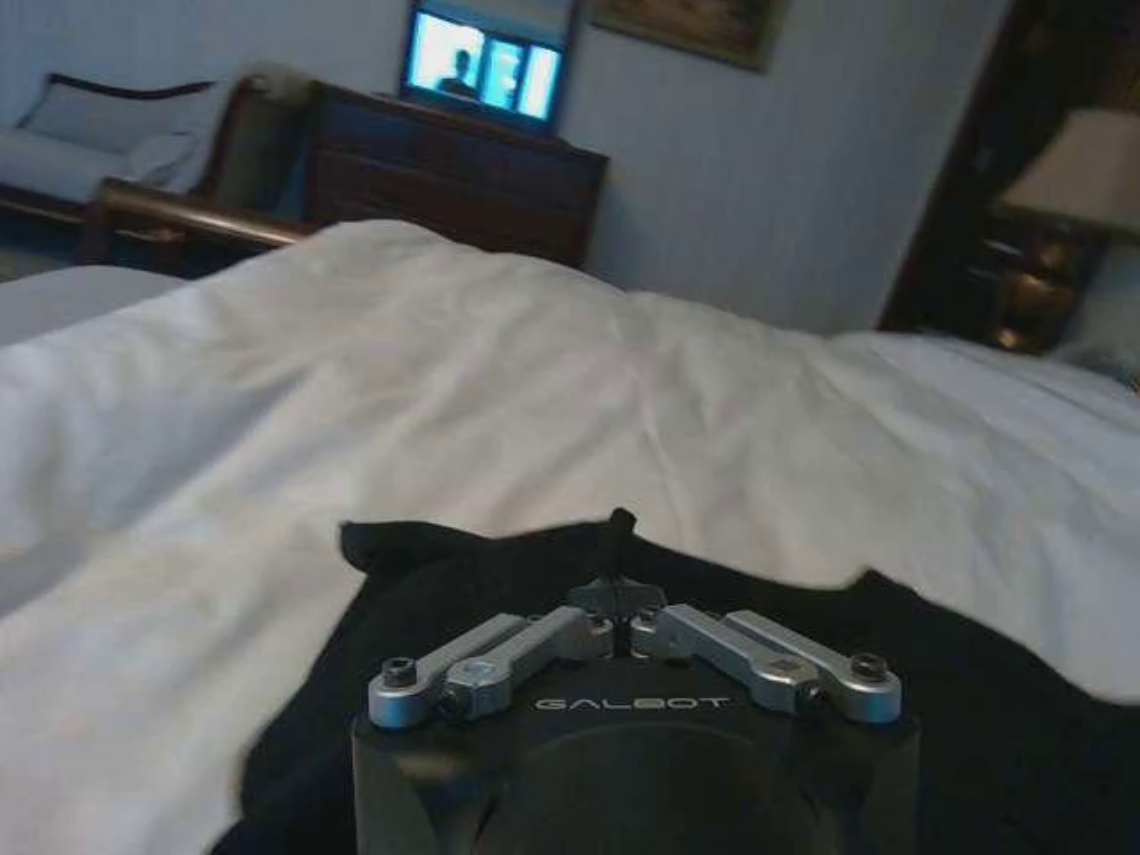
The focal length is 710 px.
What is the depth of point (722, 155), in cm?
321.9
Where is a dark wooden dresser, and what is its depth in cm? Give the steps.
Pixel: (485, 186)
Endpoints: (309, 151), (593, 214)
Size in the image = sqrt((593 - 309)^2 + (214 - 151)^2) = 291 px
True size: about 110.9 cm
Depth = focal length * true size / size in the image = 710 * 110.9 / 291 = 270.6 cm
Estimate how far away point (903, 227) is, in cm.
337.7
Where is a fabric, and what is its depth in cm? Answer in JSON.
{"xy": [378, 369], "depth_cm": 60.0}
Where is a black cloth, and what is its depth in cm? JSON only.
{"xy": [1030, 765], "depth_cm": 33.9}
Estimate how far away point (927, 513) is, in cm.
61.8
